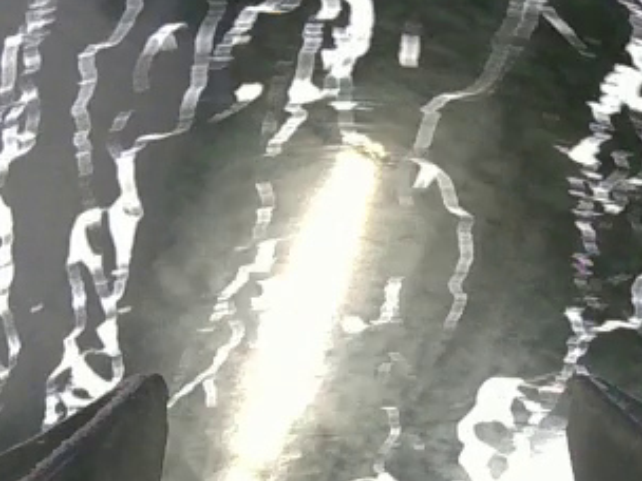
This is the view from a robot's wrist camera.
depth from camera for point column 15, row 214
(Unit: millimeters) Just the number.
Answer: 334
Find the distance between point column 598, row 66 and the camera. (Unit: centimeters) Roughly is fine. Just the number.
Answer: 26
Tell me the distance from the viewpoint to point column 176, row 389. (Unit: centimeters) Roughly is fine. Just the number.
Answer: 32
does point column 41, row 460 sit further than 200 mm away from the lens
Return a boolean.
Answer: false
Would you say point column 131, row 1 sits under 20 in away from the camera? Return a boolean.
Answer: true
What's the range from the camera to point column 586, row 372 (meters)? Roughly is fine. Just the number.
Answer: 0.26
